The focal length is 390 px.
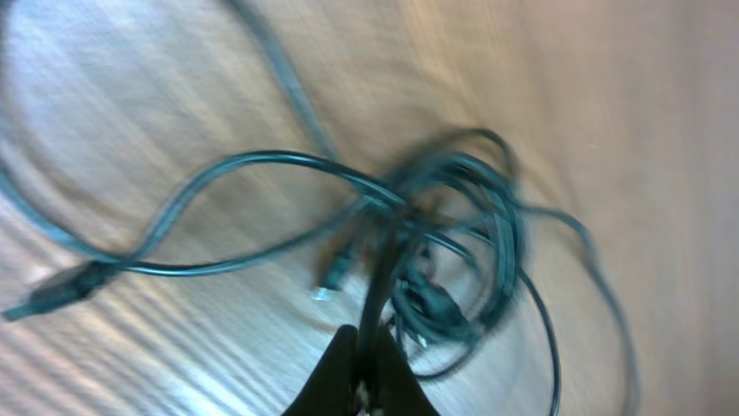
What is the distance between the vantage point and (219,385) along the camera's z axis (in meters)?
0.16

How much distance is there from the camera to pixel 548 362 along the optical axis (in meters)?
0.26

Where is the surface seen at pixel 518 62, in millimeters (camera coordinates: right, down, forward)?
(64, -63, 168)

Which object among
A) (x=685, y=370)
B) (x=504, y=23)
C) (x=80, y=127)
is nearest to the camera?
(x=80, y=127)

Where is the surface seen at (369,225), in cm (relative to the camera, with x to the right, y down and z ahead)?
(0.0, 0.7, 16.3)

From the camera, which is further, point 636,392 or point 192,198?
point 636,392

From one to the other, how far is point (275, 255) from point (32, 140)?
0.08 metres

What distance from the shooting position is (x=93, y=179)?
11.8 cm

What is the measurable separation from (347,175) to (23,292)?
111mm

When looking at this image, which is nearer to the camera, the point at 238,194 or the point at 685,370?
the point at 238,194

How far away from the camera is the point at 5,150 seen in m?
0.11

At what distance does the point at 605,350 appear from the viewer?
0.28 metres

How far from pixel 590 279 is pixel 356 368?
220mm

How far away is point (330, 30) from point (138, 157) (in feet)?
0.24

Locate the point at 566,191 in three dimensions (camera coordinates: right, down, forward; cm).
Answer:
(10.4, -0.9, 20.8)

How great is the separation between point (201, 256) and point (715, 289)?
1.292 ft

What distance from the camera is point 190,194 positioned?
13.1 cm

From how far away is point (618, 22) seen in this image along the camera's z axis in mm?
184

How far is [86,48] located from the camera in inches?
4.21

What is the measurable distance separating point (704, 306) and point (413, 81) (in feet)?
1.12

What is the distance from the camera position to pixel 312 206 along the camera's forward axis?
15.1 cm

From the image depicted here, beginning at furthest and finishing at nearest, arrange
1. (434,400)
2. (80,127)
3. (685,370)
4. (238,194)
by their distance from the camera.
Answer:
(685,370) → (434,400) → (238,194) → (80,127)

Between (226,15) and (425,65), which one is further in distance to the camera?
(425,65)
